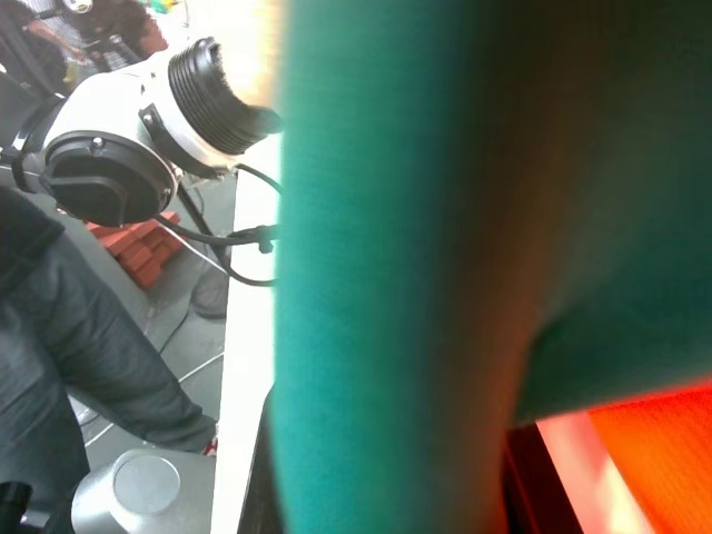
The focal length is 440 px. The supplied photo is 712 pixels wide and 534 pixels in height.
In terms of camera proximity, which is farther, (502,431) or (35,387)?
(35,387)

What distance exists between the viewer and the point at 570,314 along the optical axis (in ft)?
0.232

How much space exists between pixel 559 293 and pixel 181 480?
41.5 centimetres

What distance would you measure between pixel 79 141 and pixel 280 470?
225 mm

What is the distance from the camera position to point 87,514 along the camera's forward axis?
1.131 feet

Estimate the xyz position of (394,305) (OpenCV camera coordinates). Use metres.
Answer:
(0.006, 0.005, 0.056)

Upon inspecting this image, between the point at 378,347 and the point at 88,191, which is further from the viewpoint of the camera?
the point at 88,191

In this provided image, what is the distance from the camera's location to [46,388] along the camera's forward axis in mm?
651

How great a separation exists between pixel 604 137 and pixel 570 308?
27 millimetres

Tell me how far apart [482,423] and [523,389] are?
1.2cm

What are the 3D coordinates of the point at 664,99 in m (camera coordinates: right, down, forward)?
(0.044, -0.023, 0.060)

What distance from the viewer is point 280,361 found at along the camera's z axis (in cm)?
6.2

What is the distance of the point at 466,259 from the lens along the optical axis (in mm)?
57

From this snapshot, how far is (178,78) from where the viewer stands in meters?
0.210

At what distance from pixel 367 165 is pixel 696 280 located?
53 mm

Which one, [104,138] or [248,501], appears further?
[104,138]

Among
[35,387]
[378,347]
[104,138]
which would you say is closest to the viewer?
[378,347]

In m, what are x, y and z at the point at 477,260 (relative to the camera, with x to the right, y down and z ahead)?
(0.017, -0.001, 0.058)

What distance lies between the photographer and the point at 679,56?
0.057m

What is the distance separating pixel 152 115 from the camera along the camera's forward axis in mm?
222

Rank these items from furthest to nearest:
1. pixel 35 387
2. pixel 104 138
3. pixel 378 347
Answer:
pixel 35 387, pixel 104 138, pixel 378 347

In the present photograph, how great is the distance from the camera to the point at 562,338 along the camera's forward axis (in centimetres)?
7.1

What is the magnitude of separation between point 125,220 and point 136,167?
37mm
